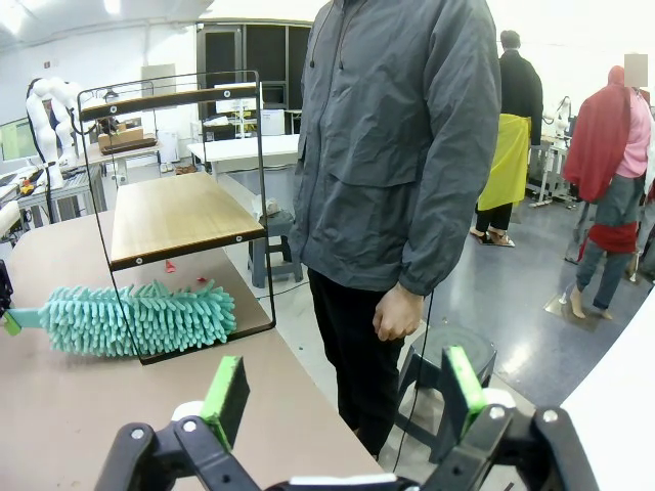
Depth-wise, the shelf at (175, 215) or the duster at (138, 318): which comes first? Format: JSON -> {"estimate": "duster"}
Based on this photo, what's the distance between the grey jacket at (399, 143) and the duster at (138, 318)? [inches] Format: JSON -> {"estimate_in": 18.5}
The shelf at (175, 215) is how far from the surface at (463, 272)? [inches] Format: JSON -> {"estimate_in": 91.5}
Give me the depth of the surface at (268, 398). [inches] Format: JSON -> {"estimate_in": 16.6}
Compute the depth difference, the surface at (489, 235) minus the grey jacket at (399, 143). [inches] Format: JSON -> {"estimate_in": 94.2}
Where along the depth axis is the surface at (335, 75), counting from the camera? [inches] Format: JSON -> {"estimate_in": 23.8}
